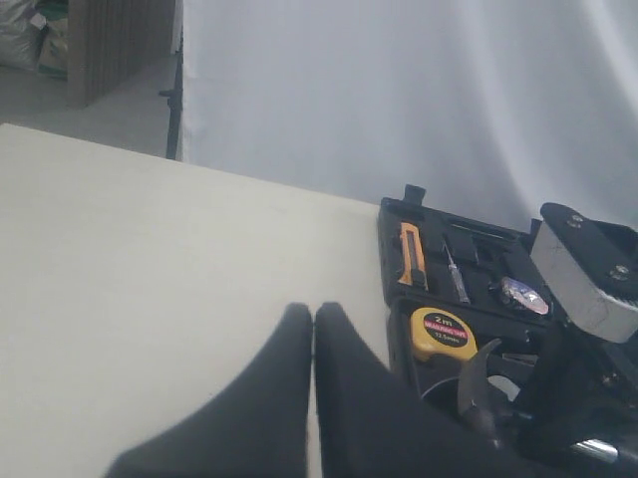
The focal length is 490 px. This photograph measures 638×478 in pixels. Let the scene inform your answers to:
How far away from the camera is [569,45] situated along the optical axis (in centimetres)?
62.4

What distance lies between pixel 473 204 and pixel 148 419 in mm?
551

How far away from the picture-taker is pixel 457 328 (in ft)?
1.32

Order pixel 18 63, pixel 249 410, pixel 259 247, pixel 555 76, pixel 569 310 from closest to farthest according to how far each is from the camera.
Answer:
pixel 249 410 → pixel 569 310 → pixel 259 247 → pixel 555 76 → pixel 18 63

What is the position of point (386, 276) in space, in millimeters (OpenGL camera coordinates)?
(68, -59, -482)

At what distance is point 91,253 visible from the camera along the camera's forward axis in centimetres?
43.8

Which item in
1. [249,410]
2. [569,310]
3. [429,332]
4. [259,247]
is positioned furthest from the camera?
[259,247]

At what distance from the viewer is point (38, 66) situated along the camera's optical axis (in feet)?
7.68

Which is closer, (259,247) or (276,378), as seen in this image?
(276,378)

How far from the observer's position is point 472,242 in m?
0.56

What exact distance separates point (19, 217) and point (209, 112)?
0.32m

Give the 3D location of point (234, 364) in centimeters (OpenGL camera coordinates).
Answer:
(-6.1, -11.0, -36.7)

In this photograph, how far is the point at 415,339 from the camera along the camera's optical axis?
386mm

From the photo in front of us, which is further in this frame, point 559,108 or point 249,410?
point 559,108

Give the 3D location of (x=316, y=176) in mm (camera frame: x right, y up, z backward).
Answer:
(-1, 60, -729)

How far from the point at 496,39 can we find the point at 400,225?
0.28 meters

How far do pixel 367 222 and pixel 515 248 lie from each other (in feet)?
0.58

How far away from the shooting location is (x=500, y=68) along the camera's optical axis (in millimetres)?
642

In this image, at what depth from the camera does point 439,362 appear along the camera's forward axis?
373mm

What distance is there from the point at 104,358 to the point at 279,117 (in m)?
0.44

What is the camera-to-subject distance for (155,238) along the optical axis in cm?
47.9

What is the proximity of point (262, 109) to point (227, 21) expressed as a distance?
0.12 metres

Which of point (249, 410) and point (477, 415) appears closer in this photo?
point (249, 410)
